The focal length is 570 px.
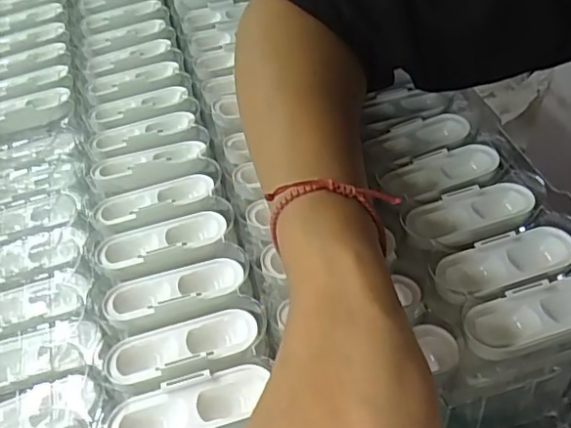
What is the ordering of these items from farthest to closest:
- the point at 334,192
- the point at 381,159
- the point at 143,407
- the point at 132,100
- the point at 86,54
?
the point at 86,54 > the point at 132,100 > the point at 381,159 > the point at 143,407 > the point at 334,192

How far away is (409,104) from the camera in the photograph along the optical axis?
1.175 feet

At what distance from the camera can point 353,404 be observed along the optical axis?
138 mm

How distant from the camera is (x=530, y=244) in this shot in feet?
0.90

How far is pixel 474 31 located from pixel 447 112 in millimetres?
84

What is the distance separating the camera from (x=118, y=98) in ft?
1.25

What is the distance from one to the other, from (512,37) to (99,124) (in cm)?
24.7

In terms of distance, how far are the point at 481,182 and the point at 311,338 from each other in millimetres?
183

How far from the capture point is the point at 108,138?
35.5 cm

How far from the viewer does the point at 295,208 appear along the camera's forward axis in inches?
8.00

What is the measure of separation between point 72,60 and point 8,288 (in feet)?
0.62

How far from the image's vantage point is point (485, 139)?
0.31 metres

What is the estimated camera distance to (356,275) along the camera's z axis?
175 millimetres

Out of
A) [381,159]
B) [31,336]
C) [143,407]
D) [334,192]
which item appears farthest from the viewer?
[381,159]

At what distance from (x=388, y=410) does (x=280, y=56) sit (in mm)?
175

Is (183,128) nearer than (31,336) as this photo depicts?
No

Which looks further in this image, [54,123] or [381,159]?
[54,123]

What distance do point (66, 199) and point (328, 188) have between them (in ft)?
0.61

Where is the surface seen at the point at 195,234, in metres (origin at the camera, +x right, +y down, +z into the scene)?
(-0.047, 0.011, 0.296)

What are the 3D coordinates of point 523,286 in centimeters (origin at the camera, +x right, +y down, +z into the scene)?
(10.5, 3.2, 25.2)

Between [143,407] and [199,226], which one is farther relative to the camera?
[199,226]

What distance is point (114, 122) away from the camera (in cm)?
36.1

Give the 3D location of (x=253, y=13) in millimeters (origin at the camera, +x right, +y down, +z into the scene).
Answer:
(-16, -101, 285)
